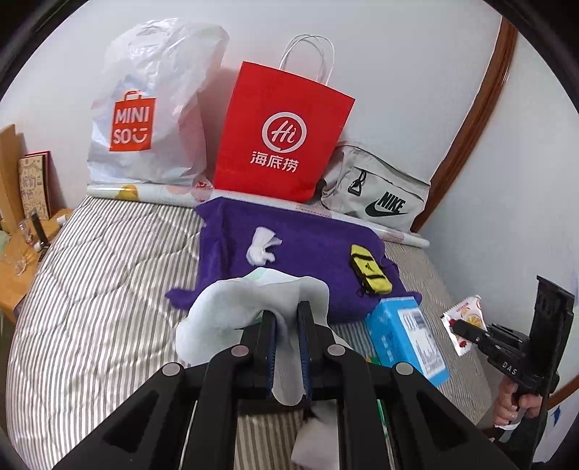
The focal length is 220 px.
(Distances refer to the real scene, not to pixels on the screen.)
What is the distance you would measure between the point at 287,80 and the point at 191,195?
0.269 meters

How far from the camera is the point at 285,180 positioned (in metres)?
0.459

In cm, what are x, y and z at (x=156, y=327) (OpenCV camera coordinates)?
(-15.3, 9.0, 21.9)

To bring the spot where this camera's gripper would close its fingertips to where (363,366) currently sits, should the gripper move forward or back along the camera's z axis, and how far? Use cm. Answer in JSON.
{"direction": "back", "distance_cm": 6.6}

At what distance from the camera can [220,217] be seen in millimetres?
335

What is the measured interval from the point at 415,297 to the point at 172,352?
39.1 cm

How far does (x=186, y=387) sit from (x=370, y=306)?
30.1cm

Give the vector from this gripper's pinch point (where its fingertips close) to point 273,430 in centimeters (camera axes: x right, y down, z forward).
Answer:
(-1.4, 15.8, 5.0)

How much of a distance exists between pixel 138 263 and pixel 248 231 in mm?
191

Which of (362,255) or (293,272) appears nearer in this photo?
(293,272)

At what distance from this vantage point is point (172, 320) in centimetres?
23.5

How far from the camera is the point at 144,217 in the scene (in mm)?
325

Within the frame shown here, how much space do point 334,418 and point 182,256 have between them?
304mm

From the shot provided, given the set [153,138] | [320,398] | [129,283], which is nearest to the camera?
[320,398]

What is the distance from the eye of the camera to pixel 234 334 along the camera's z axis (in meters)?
0.113

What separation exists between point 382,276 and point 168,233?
0.384 m

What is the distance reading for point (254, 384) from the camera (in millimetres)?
64

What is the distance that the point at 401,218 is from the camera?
54.2 cm

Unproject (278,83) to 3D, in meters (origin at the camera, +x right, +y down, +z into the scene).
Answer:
(-0.013, -0.296, 0.310)

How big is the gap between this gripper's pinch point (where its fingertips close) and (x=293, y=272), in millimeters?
225

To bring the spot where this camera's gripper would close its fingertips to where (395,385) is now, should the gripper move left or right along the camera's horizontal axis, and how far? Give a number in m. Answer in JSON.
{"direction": "right", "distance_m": 0.036}

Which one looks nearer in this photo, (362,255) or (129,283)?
(129,283)

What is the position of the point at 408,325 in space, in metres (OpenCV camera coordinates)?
(0.178, 0.108, 0.275)

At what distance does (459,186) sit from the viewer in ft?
1.922

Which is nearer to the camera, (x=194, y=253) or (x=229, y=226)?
(x=194, y=253)

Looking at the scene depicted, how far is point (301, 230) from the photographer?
1.410 ft

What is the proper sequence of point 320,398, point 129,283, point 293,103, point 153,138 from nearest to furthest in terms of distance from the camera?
point 320,398, point 129,283, point 153,138, point 293,103
